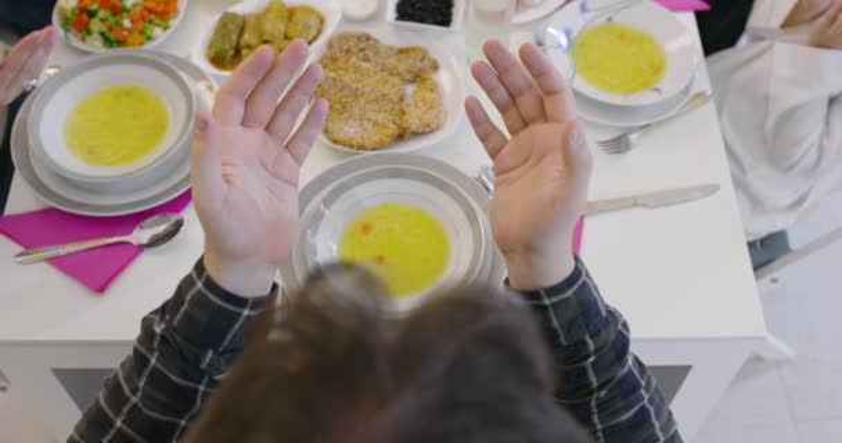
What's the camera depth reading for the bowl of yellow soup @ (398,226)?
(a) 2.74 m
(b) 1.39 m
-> b
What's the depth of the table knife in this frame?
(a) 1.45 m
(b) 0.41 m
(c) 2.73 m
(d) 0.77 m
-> a
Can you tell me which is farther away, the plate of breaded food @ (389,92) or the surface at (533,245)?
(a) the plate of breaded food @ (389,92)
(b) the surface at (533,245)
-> a
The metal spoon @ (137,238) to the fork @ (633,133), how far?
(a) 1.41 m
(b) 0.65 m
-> b
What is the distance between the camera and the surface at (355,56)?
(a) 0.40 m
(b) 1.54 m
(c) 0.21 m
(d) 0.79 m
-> b
